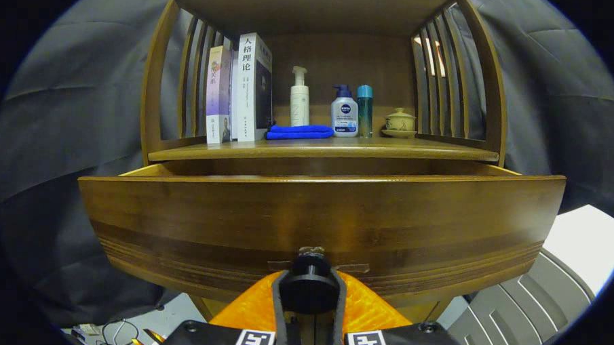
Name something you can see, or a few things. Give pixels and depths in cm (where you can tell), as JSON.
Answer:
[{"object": "countertop", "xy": [439, 148], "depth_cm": 26.8}, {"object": "lidded ceramic cup", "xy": [399, 122], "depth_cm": 47.2}, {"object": "folded blue cloth", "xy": [299, 129], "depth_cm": 43.5}, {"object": "white pump bottle", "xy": [299, 99], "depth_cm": 47.4}, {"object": "dark round knob", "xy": [311, 271]}, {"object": "slim teal bottle", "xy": [363, 110], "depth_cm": 47.5}]

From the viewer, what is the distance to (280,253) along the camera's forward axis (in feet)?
0.482

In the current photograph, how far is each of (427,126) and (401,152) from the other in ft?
1.057

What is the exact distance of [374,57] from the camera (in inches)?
20.66

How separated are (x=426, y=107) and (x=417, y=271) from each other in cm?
50.1

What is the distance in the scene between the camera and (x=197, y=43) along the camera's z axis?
1.243 ft

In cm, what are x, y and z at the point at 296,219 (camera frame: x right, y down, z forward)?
(-0.7, 3.5, 14.2)

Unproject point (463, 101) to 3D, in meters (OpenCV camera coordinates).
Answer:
(0.280, -0.154, 0.309)

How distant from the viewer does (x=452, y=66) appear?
1.078 ft

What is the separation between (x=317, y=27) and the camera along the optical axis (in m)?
0.490

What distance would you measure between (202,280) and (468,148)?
394 millimetres

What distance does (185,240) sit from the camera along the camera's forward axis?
15.2 centimetres

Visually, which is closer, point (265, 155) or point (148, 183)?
point (148, 183)

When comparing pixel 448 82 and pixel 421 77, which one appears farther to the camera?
pixel 421 77

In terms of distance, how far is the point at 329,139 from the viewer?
408mm

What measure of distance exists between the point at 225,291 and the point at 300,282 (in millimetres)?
93

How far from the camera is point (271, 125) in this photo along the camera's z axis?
53.3 centimetres

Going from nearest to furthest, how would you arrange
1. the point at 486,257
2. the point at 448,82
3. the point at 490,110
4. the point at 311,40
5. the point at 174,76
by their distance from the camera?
the point at 486,257 → the point at 490,110 → the point at 448,82 → the point at 311,40 → the point at 174,76
